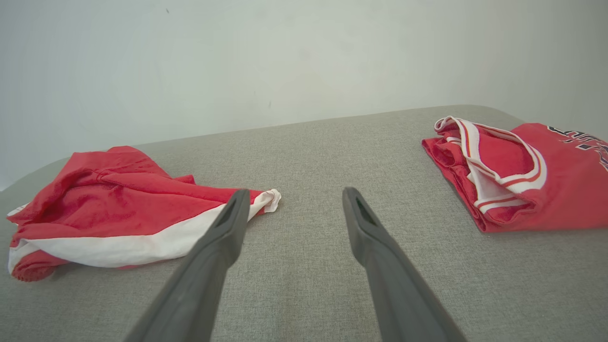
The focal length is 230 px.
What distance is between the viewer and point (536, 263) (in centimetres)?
17.9

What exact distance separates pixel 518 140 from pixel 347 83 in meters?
0.430

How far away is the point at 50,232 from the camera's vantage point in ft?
0.673

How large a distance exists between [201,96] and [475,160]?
0.635m

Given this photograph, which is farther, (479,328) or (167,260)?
(167,260)

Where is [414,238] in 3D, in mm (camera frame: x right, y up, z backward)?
(99, -44, -209)

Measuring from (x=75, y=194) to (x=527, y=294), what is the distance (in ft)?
1.395

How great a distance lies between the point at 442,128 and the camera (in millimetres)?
294

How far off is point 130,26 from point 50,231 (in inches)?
22.11

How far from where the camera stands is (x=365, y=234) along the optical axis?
85mm

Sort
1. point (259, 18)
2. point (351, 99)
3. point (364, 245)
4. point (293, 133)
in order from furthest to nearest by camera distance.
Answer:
point (351, 99) > point (259, 18) > point (293, 133) > point (364, 245)

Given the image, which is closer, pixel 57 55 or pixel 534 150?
pixel 534 150

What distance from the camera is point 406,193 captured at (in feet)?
0.823

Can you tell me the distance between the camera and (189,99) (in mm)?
629

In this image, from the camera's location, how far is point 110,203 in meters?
0.237

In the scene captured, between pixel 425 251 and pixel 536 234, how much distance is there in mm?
100

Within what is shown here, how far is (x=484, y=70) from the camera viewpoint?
56.6 centimetres

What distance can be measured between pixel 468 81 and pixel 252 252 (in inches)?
26.73

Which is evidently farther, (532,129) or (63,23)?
(63,23)

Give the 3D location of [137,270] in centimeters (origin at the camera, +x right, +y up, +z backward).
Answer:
(-16.3, -7.9, -22.3)

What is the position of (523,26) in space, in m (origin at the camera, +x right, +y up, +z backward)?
(0.507, 0.376, -0.509)

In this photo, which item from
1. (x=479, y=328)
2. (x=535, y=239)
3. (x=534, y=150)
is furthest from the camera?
(x=534, y=150)

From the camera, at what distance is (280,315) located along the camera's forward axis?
17.9 cm
